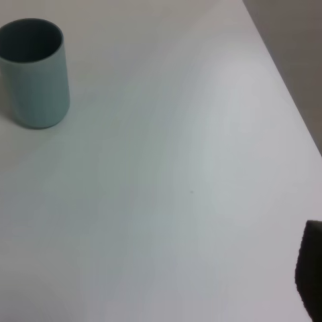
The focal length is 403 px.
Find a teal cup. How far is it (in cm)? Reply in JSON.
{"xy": [32, 71], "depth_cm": 37.7}
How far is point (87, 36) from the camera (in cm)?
56.1
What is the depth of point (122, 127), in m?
0.455
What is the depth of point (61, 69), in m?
0.407
